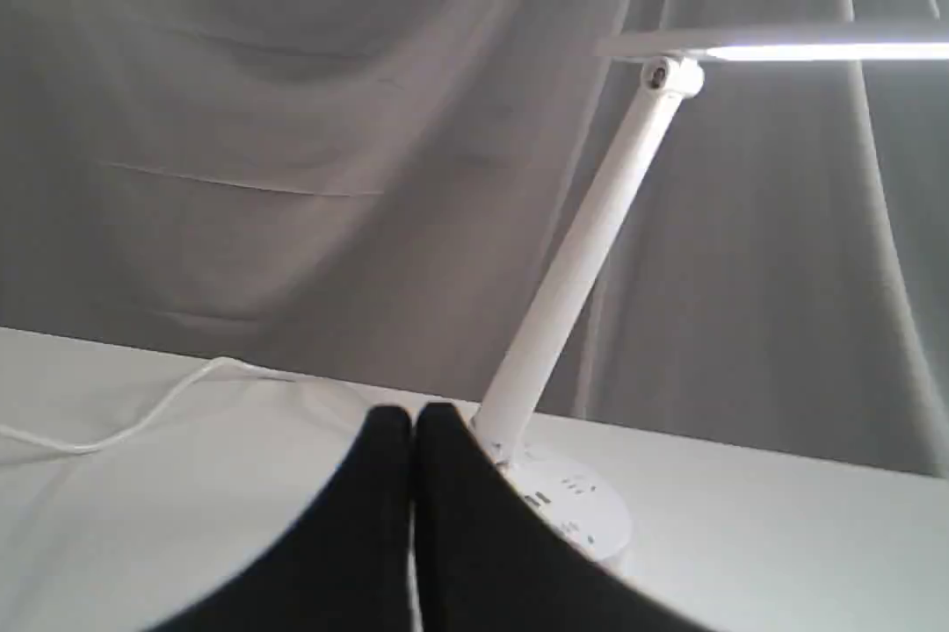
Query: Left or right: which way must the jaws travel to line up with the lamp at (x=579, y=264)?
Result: right
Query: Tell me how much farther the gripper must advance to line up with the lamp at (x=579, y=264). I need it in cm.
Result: 34.3 centimeters
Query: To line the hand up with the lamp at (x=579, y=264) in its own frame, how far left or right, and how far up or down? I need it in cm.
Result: right: 10.8 centimeters, down: 9.0 centimeters
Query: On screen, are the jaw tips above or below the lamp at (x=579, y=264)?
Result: below
